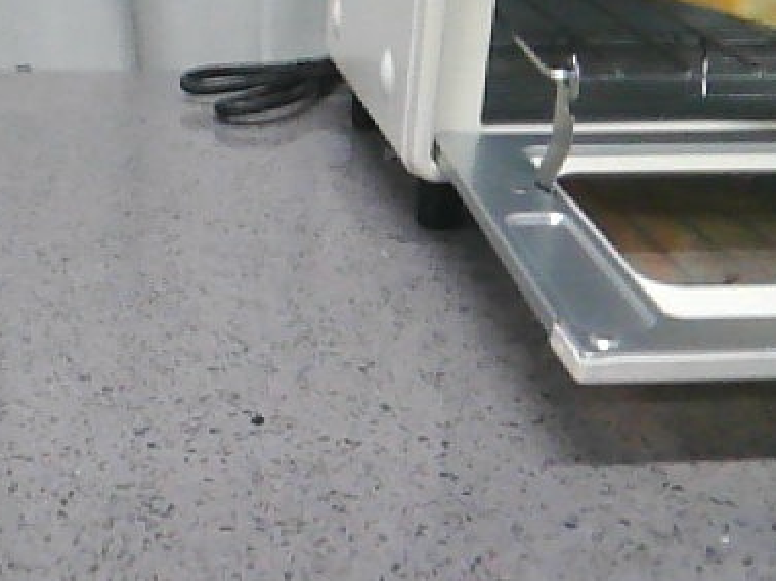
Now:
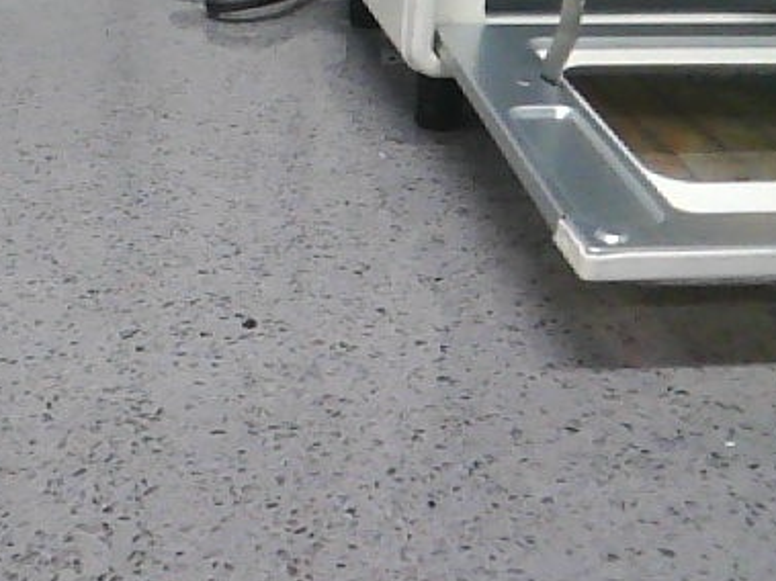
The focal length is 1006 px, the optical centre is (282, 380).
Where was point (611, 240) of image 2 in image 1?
[603, 345]
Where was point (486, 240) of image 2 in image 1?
[485, 337]
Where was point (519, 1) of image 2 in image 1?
[513, 109]
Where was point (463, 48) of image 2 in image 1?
[461, 156]
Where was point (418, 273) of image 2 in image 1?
[420, 369]
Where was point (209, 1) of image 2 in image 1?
[218, 104]
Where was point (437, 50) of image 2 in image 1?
[436, 158]
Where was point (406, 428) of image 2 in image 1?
[409, 524]
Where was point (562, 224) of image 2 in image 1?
[556, 329]
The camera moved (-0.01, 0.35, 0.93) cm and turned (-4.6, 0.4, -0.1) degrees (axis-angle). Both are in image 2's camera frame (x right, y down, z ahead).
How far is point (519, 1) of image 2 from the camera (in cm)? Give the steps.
Same point in image 1: (513, 109)
Lens distortion: small
With the camera's turn undone = (513, 109) rotated by (4.6, -0.4, 0.1) degrees = (512, 21)
Parallax in y = 21 - 1 = 20 px
Pixels from centre = 21 - 380 = -359 px
Depth = (focal length · move down - pixels from centre · move ahead) / parallax = (1006 · 0.35 - (-359) · 0.93) / 20 = (352.1 - (-333.87)) / 20 = 685.97 / 20 = 34.3 cm
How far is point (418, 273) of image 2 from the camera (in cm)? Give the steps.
Same point in image 1: (420, 369)
Lens distortion: small
With the camera's turn undone = (420, 369) rotated by (4.6, -0.4, 0.1) degrees = (413, 288)
Parallax in y = 288 - 273 = 15 px
Pixels from centre = 288 - 380 = -92 px
Depth = (focal length · move down - pixels from centre · move ahead) / parallax = (1006 · 0.35 - (-92) · 0.93) / 15 = (352.1 - (-85.56)) / 15 = 437.66 / 15 = 29.2 cm
